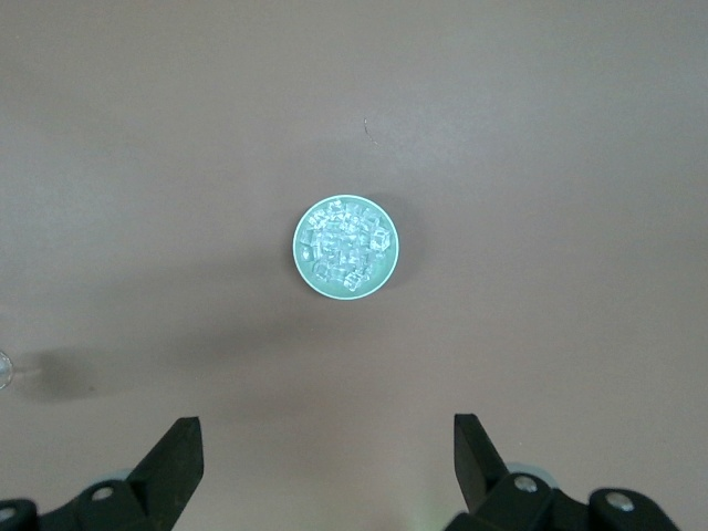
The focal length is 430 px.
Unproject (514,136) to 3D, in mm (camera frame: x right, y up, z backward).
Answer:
(212, 175, -571)

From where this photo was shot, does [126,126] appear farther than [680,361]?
No

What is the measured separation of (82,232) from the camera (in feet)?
1.936

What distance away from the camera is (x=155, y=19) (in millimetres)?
540

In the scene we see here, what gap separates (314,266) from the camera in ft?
1.859

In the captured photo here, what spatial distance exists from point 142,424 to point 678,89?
89.2 cm

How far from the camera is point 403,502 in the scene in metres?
0.675

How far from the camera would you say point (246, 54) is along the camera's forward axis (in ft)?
1.801

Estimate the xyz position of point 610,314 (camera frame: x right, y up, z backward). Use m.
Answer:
(0.369, -0.069, -0.618)

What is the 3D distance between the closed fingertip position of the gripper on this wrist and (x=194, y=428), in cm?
4.9

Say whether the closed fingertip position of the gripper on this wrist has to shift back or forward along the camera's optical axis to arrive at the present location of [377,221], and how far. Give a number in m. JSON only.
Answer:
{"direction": "forward", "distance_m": 0.396}

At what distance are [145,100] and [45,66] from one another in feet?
0.431

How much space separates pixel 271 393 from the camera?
0.637m

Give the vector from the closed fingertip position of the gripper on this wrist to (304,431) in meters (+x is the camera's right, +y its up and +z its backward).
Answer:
(-0.068, -0.191, -0.485)

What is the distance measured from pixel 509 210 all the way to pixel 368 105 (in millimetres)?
238

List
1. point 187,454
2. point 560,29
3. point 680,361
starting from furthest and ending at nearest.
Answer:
point 680,361, point 560,29, point 187,454

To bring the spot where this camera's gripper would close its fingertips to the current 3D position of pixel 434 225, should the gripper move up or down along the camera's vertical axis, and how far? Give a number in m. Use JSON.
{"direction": "up", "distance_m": 0.118}

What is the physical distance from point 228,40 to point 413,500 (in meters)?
0.720

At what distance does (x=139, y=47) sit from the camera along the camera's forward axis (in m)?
0.546

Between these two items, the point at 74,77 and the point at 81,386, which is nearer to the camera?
the point at 74,77

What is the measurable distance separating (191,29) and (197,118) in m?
0.110

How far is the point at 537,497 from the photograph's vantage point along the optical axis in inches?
3.89

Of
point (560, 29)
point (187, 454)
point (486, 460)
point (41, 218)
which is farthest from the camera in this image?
point (41, 218)

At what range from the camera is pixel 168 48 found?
1.793ft

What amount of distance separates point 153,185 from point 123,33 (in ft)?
0.632

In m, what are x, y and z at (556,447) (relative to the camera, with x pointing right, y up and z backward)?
(0.311, -0.279, -0.658)

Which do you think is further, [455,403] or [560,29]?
[455,403]
